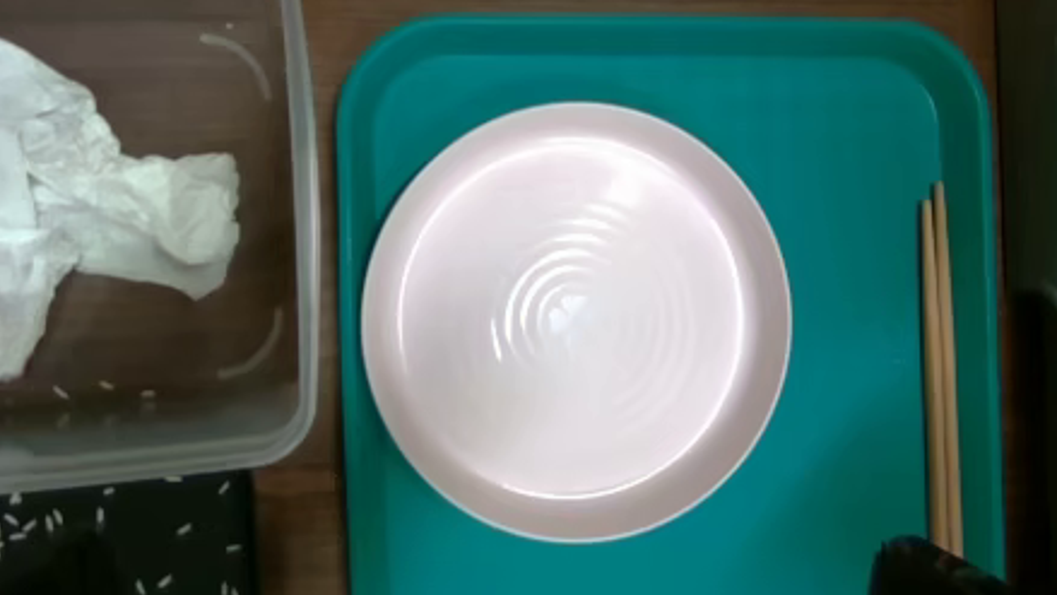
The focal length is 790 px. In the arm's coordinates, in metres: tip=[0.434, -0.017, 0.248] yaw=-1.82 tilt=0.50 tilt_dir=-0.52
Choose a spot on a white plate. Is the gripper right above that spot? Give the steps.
White plate: at (579, 290)
Going straight down, the gripper lands at: (410, 385)
Gap right in the image ≈ 0.074 m
Gap up in the image ≈ 0.041 m
Image right, in the arm's axes = (cos(yaw), sin(yaw)) = (cos(-1.82), sin(-1.82)) = (-0.247, -0.969)
Image up, in the arm's axes = (-sin(yaw), cos(yaw)) = (0.969, -0.247)
Move = gap right × image right + gap up × image up = 0.074 × (-0.247, -0.969) + 0.041 × (0.969, -0.247) = (0.021, -0.082) m
Goal = tip + move = (0.434, -0.017) + (0.021, -0.082) = (0.455, -0.099) m
Distance to move = √(0.021² + (-0.082)²) = 0.085 m
Lined up (within 0.02 m)? 0.085 ≥ 0.02, so no
